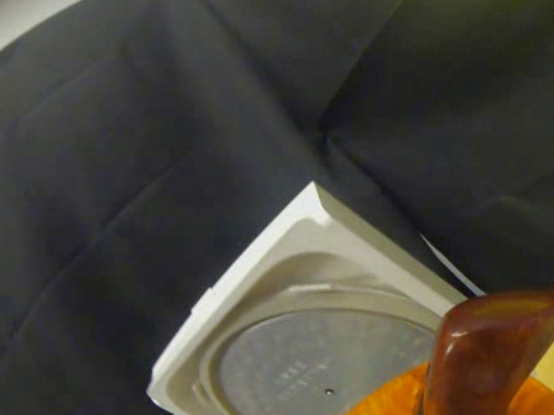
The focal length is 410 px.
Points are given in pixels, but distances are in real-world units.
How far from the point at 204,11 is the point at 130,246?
54.2 cm

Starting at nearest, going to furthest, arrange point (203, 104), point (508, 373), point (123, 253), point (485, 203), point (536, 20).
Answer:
1. point (508, 373)
2. point (536, 20)
3. point (485, 203)
4. point (203, 104)
5. point (123, 253)

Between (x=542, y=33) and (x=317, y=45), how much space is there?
0.325 m

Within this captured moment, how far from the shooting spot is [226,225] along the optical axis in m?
0.799

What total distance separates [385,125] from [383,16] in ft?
0.624

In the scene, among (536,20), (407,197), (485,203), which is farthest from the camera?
(407,197)

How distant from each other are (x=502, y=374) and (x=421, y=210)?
594 mm

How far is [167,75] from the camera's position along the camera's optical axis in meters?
0.774

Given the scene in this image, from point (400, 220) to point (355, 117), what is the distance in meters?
0.203

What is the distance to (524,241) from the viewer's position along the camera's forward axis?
519 millimetres

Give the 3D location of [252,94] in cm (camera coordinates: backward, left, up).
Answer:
(-65.5, 5.2, 21.0)

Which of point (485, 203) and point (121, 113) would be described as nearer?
point (485, 203)

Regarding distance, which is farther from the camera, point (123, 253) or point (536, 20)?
point (123, 253)

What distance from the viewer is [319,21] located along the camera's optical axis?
1.753 feet

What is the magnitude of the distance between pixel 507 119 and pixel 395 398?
469 millimetres

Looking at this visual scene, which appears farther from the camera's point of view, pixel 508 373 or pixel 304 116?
pixel 304 116

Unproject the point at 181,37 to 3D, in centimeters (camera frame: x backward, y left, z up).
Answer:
(-71.6, 22.4, 36.0)

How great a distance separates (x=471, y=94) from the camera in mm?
456

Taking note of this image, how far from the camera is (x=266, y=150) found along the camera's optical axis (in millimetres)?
680

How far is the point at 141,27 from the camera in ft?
2.594

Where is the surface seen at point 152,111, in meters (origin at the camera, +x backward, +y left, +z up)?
(-0.836, 0.294, 0.223)

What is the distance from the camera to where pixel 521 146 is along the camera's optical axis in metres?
0.443

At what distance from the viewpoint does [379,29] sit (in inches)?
19.22
